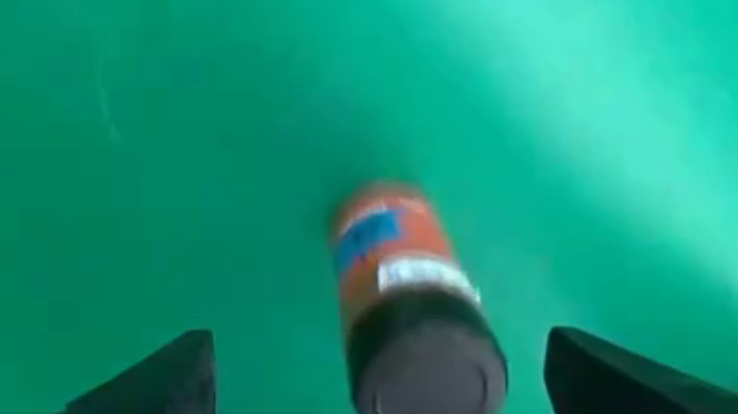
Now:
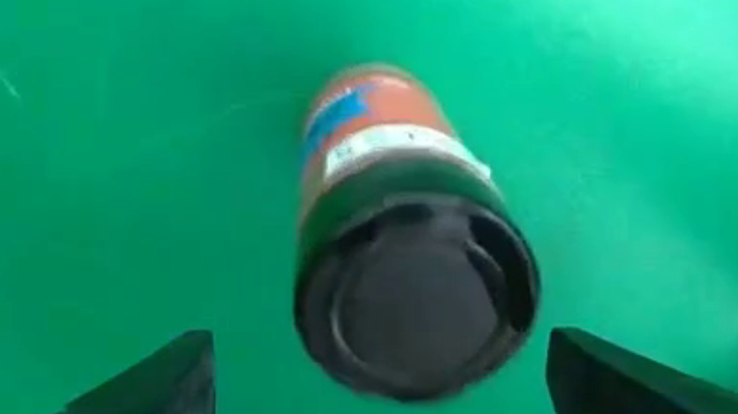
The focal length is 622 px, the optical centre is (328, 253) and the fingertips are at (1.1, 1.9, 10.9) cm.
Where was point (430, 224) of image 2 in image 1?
[452, 343]
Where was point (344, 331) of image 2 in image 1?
[381, 404]
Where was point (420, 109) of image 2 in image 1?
[435, 236]
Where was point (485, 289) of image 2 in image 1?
[475, 387]
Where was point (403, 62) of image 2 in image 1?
[419, 179]
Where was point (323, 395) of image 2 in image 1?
out of view
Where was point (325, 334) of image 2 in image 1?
[371, 406]
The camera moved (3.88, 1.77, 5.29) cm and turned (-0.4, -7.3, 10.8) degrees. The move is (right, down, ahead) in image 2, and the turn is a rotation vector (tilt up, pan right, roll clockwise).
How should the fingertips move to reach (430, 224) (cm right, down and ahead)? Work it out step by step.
Match in image 1: (452, 343)
Lens distortion: small
Without the rotation = (452, 343) rotated by (0.4, 7.3, -10.8) degrees = (551, 308)
Shift in x = 551 - 430 = 121 px
Pixels from centre = 551 - 328 = 223 px
Depth = (focal length * move right - pixels from centre * move ahead) / shift = (622 * 3.88 - 223 * 5.29) / 121 = (2413.36 - 1179.67) / 121 = 1233.69 / 121 = 10.2 cm
Right of the camera = (x - centre x) * depth / focal length = (430 - 328) * 10.2 / 622 = 1.7 cm
Down from the camera = (y - centre y) * depth / focal length = (224 - 253) * 10.2 / 622 = -0.5 cm
From the fingertips = (right, down, depth) - fingertips = (1.7, -0.5, 10.2) - (1.1, 1.9, 10.9) = (0.6, -2.4, -0.7) cm
If I closed now, would that point be between the fingertips? no
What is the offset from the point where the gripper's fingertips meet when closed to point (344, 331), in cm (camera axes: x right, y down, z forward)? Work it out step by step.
Match in image 1: (381, 404)
Lens distortion: small
Without the rotation = (381, 404) rotated by (0.4, 7.3, -10.8) degrees = (489, 382)
Shift in x = 489 - 344 = 145 px
Pixels from centre = 489 - 328 = 161 px
Depth = (focal length * move right - pixels from centre * move ahead) / shift = (622 * 3.88 - 161 * 5.29) / 145 = (2413.36 - 851.69) / 145 = 1561.67 / 145 = 10.8 cm
Right of the camera = (x - centre x) * depth / focal length = (344 - 328) * 10.8 / 622 = 0.3 cm
Down from the camera = (y - centre y) * depth / focal length = (331 - 253) * 10.8 / 622 = 1.4 cm
From the fingertips = (right, down, depth) - fingertips = (0.3, 1.4, 10.8) - (1.1, 1.9, 10.9) = (-0.8, -0.5, -0.1) cm
If I closed now, would that point be between the fingertips? yes
